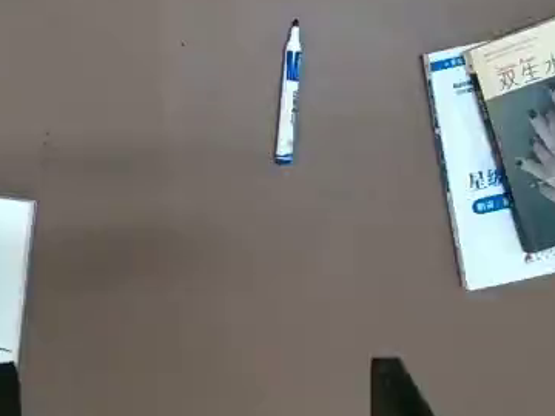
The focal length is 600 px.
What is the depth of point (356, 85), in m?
0.578
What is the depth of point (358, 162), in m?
0.585
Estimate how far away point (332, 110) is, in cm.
57.9
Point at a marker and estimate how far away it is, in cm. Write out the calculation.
Location: (295, 51)
Edges: (283, 164), (296, 20)
Apparent span = √((296 − 283)² + (164 − 20)²) = 145 px
Real span ≈ 13.8 cm
Distance from the camera = focal length × real span ÷ apparent span = 600 × 13.8 ÷ 145 = 57.1 cm
